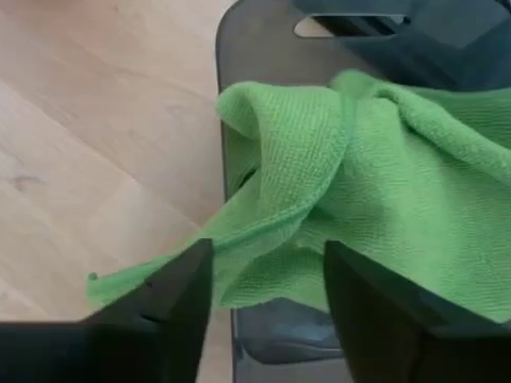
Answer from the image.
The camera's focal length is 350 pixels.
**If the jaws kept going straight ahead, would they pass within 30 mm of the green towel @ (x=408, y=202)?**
no

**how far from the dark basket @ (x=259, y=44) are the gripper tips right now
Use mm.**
roughly 162 mm

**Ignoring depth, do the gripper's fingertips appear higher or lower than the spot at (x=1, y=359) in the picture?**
higher

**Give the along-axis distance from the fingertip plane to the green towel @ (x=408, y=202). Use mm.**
roughly 38 mm

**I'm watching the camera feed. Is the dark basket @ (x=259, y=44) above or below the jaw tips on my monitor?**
above

